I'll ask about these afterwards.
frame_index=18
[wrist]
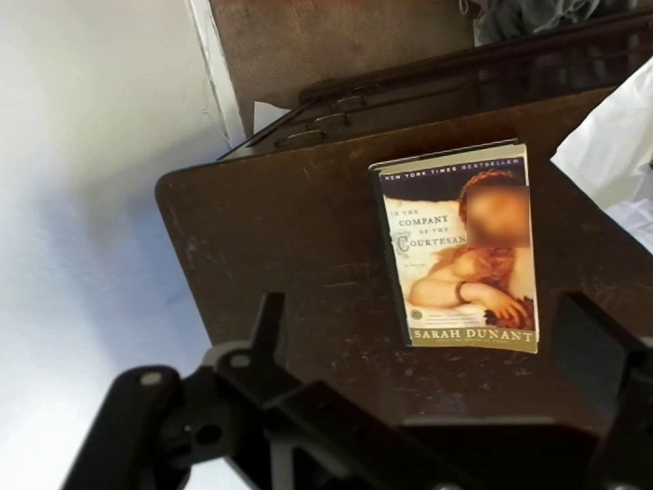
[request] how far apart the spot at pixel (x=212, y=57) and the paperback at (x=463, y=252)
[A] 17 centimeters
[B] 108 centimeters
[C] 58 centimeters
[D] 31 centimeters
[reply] B
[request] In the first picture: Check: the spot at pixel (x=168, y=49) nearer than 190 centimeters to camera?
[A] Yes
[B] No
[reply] A
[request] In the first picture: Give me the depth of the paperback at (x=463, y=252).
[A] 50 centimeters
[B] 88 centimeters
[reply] A
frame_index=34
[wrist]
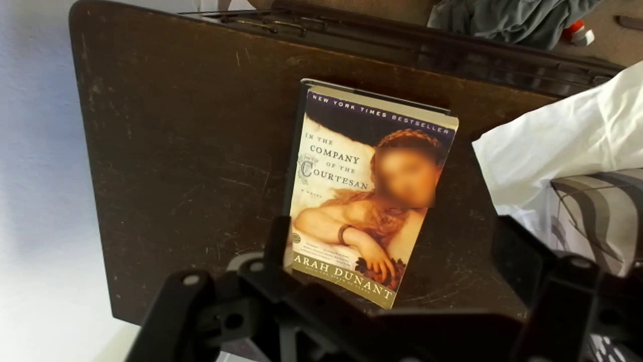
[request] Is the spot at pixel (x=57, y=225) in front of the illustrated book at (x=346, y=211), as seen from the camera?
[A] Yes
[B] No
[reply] B
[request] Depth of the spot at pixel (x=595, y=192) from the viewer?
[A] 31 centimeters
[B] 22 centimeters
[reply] A
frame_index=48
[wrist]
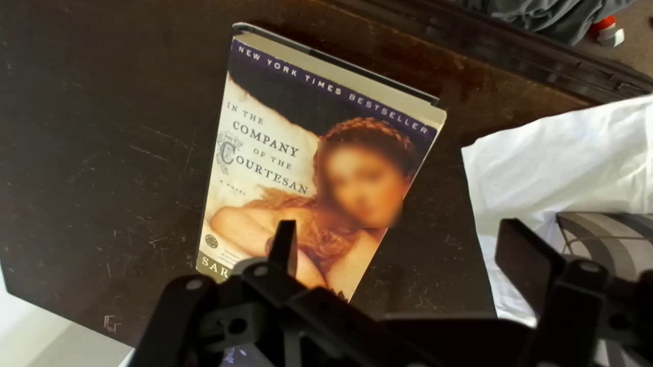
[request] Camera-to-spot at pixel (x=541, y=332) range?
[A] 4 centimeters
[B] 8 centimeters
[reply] B
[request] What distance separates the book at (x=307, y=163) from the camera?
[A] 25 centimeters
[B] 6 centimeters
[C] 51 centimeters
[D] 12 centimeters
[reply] A
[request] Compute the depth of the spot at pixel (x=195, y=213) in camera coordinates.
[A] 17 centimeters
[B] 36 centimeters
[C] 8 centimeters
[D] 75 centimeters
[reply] B
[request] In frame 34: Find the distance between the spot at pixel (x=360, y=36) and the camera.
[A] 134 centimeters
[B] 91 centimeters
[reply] B
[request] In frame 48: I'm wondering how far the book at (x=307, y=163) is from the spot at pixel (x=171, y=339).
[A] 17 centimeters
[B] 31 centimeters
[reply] A
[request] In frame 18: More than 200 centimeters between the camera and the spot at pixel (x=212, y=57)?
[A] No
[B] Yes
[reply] A
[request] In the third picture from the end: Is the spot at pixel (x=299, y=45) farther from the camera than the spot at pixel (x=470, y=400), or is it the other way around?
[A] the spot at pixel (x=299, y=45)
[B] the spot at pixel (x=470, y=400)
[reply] A
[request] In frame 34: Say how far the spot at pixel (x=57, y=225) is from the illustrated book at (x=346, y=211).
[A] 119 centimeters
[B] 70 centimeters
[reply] B
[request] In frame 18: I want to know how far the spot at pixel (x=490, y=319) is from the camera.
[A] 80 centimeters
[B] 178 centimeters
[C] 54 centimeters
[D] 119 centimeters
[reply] C
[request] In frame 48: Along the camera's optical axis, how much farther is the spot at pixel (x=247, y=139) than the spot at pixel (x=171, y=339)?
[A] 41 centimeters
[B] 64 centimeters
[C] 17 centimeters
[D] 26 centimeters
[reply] C
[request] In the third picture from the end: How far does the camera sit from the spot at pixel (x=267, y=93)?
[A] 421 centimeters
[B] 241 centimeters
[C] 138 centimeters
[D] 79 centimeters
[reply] C
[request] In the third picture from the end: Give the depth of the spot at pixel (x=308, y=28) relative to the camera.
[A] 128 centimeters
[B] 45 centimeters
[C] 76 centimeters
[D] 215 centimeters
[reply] A
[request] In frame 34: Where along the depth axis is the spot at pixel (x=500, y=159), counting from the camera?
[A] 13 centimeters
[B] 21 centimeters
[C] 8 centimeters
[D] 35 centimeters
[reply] D
